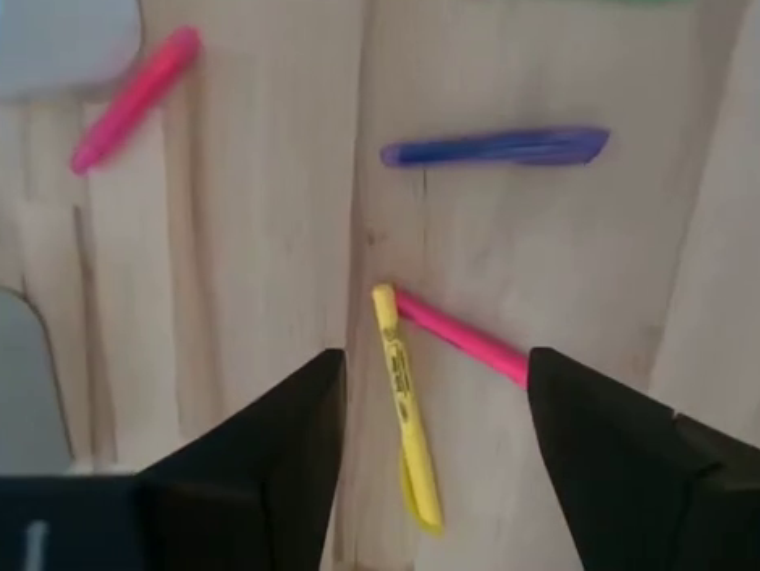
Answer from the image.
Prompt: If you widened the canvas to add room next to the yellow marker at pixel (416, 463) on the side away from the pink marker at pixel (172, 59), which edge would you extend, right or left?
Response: right

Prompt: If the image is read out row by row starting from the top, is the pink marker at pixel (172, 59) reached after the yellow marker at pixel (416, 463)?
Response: no

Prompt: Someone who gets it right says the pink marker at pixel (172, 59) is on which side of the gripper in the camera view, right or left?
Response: left

